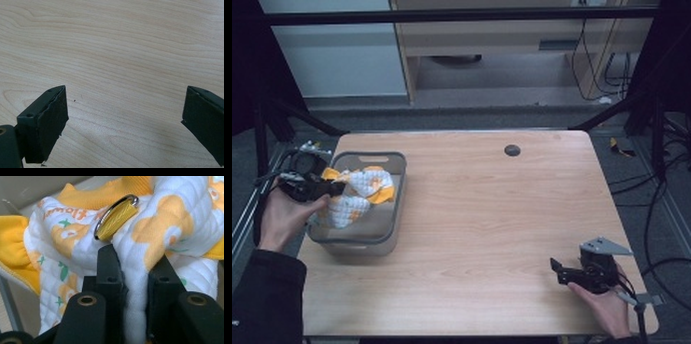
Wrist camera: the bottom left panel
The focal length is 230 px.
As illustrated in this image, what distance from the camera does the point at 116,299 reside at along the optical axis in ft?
0.258

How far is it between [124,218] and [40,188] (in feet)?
0.804

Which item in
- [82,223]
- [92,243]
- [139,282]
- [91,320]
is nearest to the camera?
[91,320]

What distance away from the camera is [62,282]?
149mm

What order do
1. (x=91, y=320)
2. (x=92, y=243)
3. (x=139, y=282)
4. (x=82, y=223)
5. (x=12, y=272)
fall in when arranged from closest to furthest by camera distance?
(x=91, y=320)
(x=139, y=282)
(x=92, y=243)
(x=82, y=223)
(x=12, y=272)

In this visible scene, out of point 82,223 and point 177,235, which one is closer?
point 177,235

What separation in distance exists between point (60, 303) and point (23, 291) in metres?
0.103

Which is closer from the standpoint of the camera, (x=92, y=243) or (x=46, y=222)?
(x=92, y=243)

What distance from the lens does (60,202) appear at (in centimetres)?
16.2

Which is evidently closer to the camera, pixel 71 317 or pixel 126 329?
pixel 71 317

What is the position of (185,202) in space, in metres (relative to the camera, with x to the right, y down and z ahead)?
(0.029, -0.023, 0.091)

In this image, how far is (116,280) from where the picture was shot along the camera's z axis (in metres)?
0.078

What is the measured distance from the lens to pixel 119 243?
92 millimetres

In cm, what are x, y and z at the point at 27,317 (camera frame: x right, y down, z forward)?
(-8.1, 5.5, 22.1)

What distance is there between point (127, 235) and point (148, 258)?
12mm

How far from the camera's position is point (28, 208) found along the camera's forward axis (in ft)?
1.040

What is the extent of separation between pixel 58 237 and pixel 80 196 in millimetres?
49

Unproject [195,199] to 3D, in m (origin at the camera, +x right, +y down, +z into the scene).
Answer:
(0.034, -0.025, 0.096)

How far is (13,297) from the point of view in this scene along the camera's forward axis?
0.696 ft

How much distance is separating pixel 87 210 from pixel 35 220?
0.140 ft

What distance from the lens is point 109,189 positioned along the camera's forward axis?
0.163 metres

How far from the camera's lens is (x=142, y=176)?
0.470 ft

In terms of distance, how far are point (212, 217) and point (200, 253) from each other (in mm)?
20
